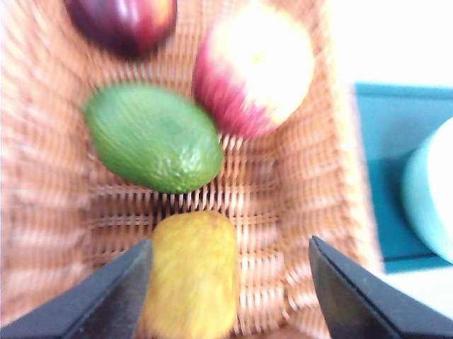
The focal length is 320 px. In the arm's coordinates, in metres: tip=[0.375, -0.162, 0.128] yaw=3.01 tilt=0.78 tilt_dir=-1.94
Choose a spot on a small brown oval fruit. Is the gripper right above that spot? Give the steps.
Small brown oval fruit: pixel (191, 272)
Where the gripper would land: (212, 262)
Offset right in the picture ~ -0.012 m
Offset up in the picture ~ -0.005 m
Picture right, in the arm's axes = (cos(yaw), sin(yaw)) = (cos(3.01), sin(3.01)) = (-0.991, 0.131)
Picture up, in the arm's axes = (-sin(yaw), cos(yaw)) = (-0.131, -0.991)
Move = offset right * picture right + offset up * picture up = -0.012 * (-0.991, 0.131) + (-0.005) * (-0.131, -0.991) = (0.013, 0.003) m
Target = tip + move = (0.375, -0.162) + (0.013, 0.003) = (0.388, -0.159) m
Length of the move = sqrt(0.013**2 + 0.003**2) = 0.013 m
Lined up (within 0.02 m)? 0.013 < 0.02, so yes
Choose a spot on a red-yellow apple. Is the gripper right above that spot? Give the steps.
Red-yellow apple: pixel (255, 68)
Where the gripper would land: (212, 262)
Offset right in the picture ~ 0.016 m
Offset up in the picture ~ 0.101 m
Picture right, in the arm's axes = (cos(yaw), sin(yaw)) = (cos(3.01), sin(3.01)) = (-0.991, 0.131)
Picture up, in the arm's axes = (-sin(yaw), cos(yaw)) = (-0.131, -0.991)
Move = offset right * picture right + offset up * picture up = 0.016 * (-0.991, 0.131) + 0.101 * (-0.131, -0.991) = (-0.029, -0.098) m
Target = tip + move = (0.375, -0.162) + (-0.029, -0.098) = (0.346, -0.260) m
Length of the move = sqrt((-0.029)**2 + (-0.098)**2) = 0.102 m
Lined up (within 0.02 m)? 0.102 >= 0.02, so no
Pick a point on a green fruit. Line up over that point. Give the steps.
Green fruit: pixel (153, 138)
Where the gripper would land: (212, 262)
Offset right in the picture ~ -0.037 m
Offset up in the picture ~ 0.065 m
Picture right, in the arm's axes = (cos(yaw), sin(yaw)) = (cos(3.01), sin(3.01)) = (-0.991, 0.131)
Picture up, in the arm's axes = (-sin(yaw), cos(yaw)) = (-0.131, -0.991)
Move = offset right * picture right + offset up * picture up = -0.037 * (-0.991, 0.131) + 0.065 * (-0.131, -0.991) = (0.028, -0.069) m
Target = tip + move = (0.375, -0.162) + (0.028, -0.069) = (0.403, -0.231) m
Length of the move = sqrt(0.028**2 + (-0.069)**2) = 0.074 m
Lined up to begin with (within 0.02 m)? 0.074 >= 0.02, so no
